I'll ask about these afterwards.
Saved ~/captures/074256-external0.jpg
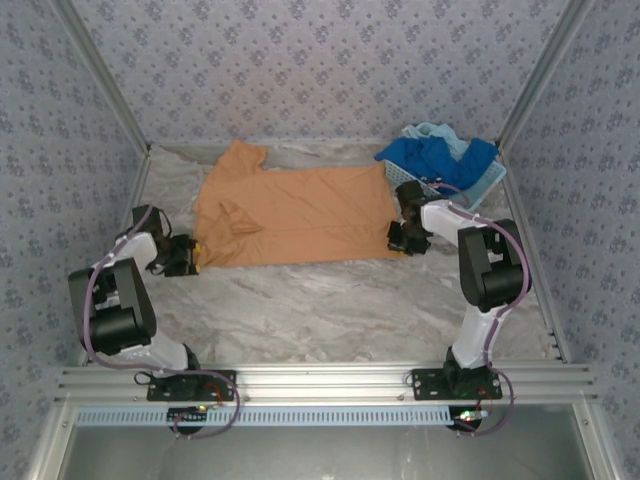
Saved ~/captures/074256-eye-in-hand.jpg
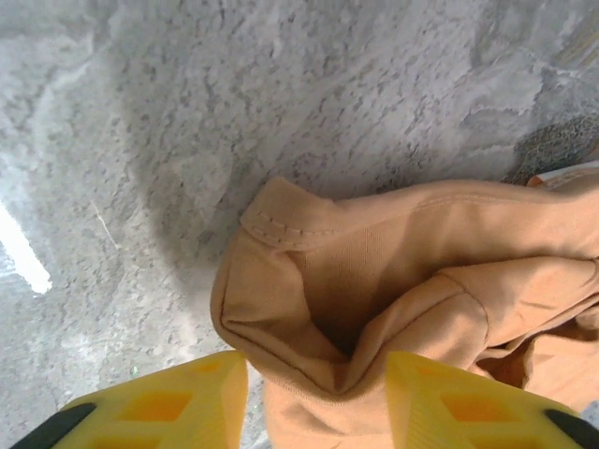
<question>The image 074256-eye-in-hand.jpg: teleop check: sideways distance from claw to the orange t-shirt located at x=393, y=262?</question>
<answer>2.4 cm right</answer>
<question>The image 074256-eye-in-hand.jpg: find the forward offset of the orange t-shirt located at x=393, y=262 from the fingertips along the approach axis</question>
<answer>2.3 cm</answer>
